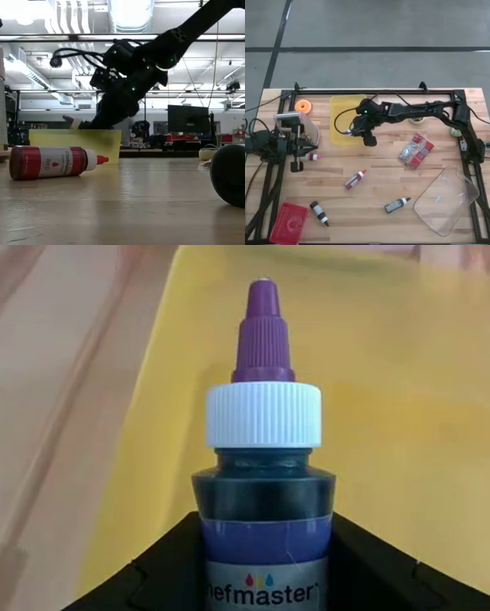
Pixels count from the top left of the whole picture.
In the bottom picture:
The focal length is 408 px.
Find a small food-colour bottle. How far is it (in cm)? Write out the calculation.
Position in the image: (264, 480)
Endpoints: (193, 484), (334, 484)
Span in pixels = 334 − 193 = 141 px
True span ≈ 3.1 cm
Distance = focal length × true span / span in pixels = 408 × 3.1 / 141 = 9.0 cm
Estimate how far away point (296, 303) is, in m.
0.229
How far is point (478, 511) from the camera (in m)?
0.186
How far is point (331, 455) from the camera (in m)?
0.191
